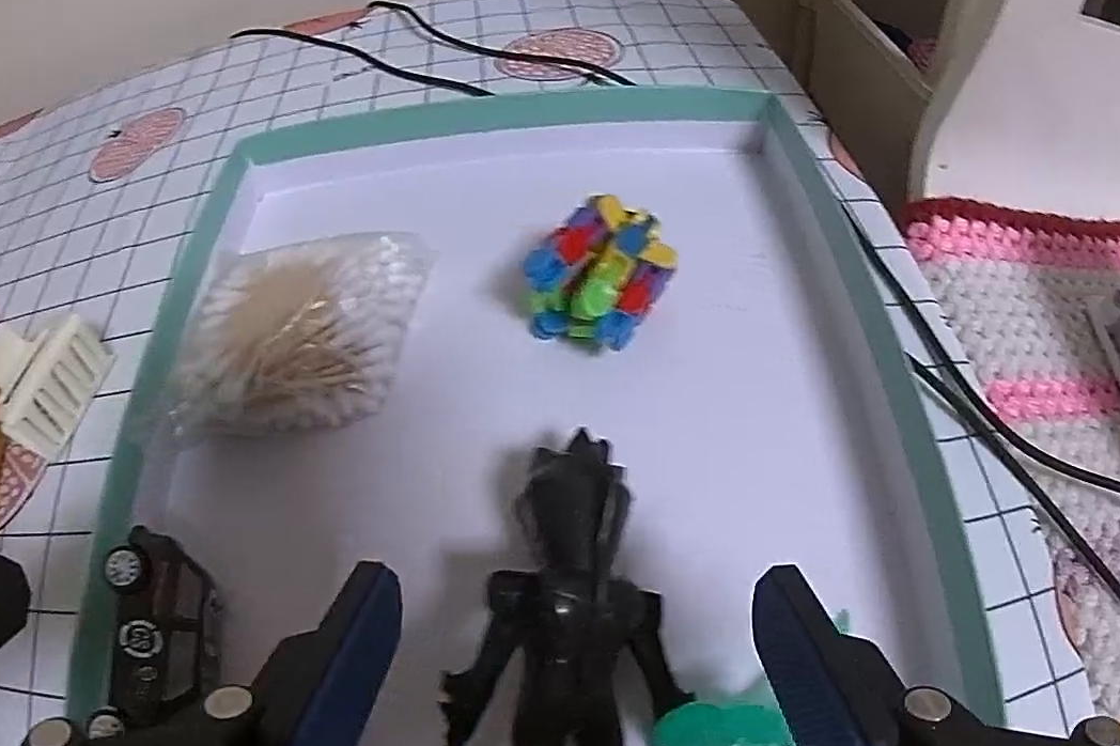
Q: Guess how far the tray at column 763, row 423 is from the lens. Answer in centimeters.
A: 19.3 cm
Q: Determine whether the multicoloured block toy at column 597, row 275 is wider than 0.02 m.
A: yes
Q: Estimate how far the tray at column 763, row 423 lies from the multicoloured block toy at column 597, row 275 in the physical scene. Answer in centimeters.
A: 6.7 cm
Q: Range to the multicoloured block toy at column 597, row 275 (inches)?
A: 7.2 in
